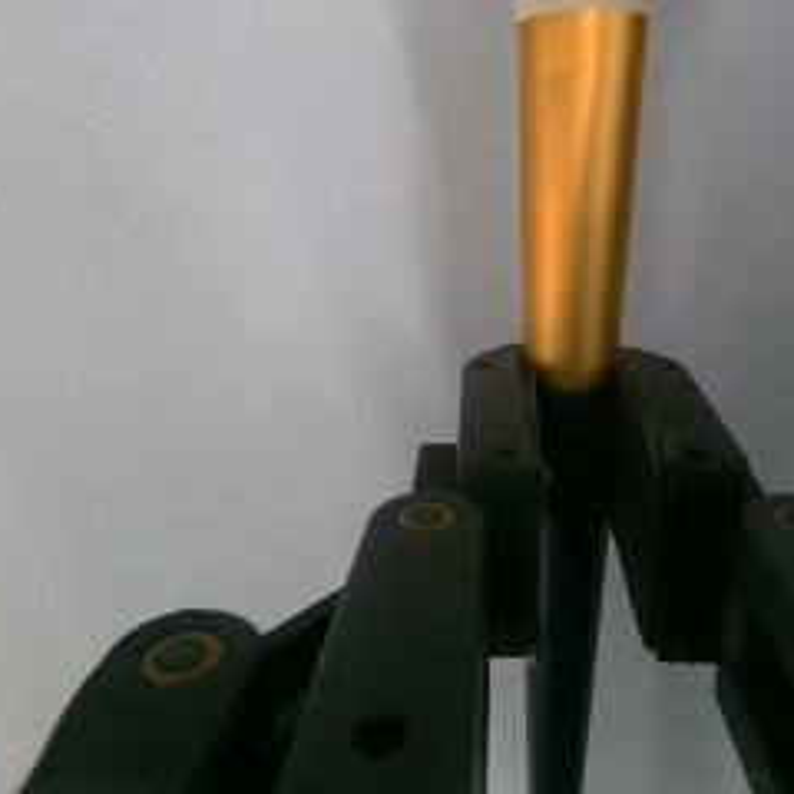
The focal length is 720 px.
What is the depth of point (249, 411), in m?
0.13
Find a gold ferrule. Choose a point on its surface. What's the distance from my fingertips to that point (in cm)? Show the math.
Where the fingertips would meet: at (560, 410), depth ~ 11.2 cm
Gold ferrule: at (580, 44), depth ~ 7.8 cm
Forward = object depth - fingertip depth = 7.8 - 11.2 = -3.4 cm
Right of the fingertips ~ -0.1 cm
Down from the fingertips ~ -4.0 cm
Total distance = sqrt(forward**2 + right**2 + down**2) = sqrt((-3.4)**2 + (-0.1)**2 + (-4.0)**2) = 5.3 cm
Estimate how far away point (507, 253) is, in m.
0.12
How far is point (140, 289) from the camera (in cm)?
12.3
